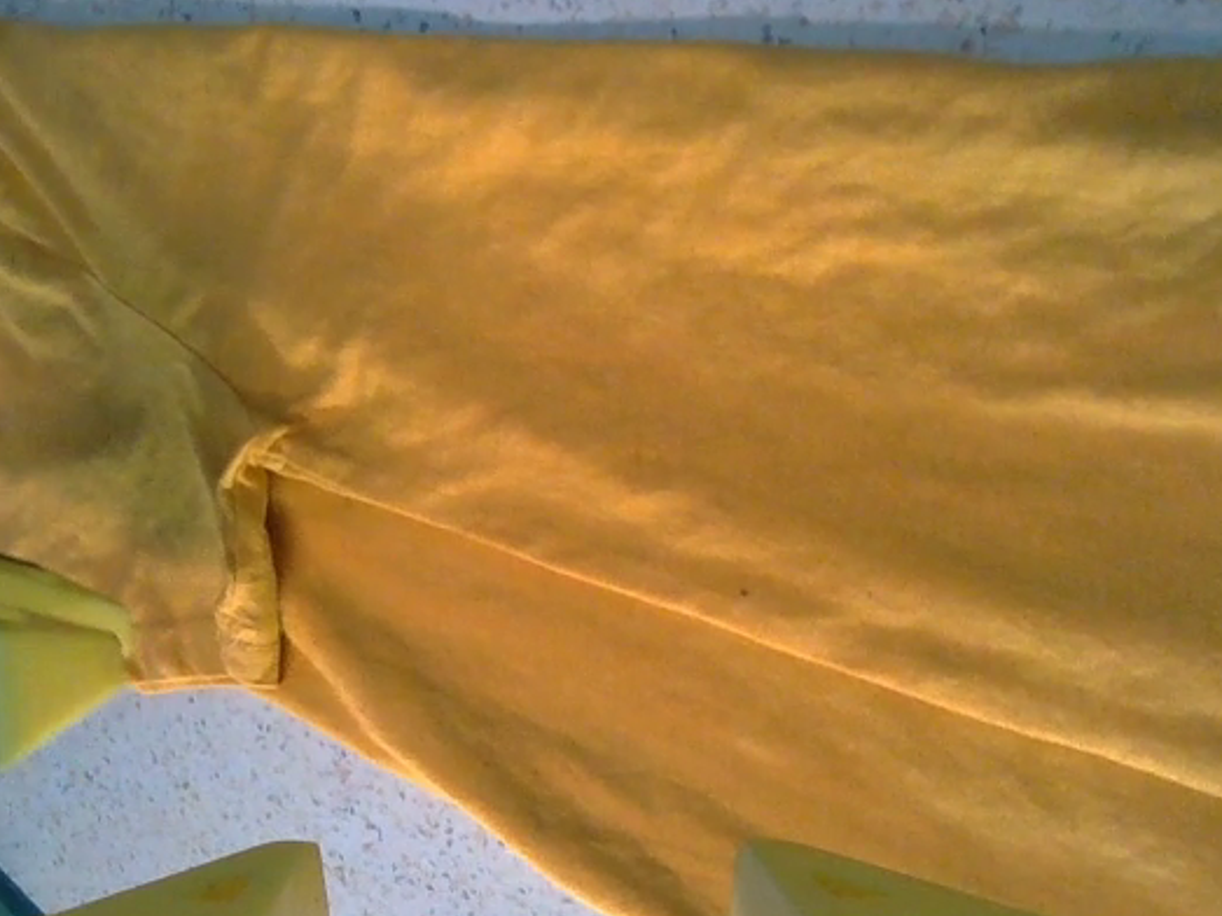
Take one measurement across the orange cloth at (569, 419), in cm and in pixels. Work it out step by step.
Real size ≈ 20.3 cm
Edges: (554, 876), (583, 47)
Apparent size = √((583 - 554)² + (876 - 47)²) = 830 px
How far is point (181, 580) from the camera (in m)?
0.322
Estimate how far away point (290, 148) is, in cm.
27.0
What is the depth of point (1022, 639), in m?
0.170
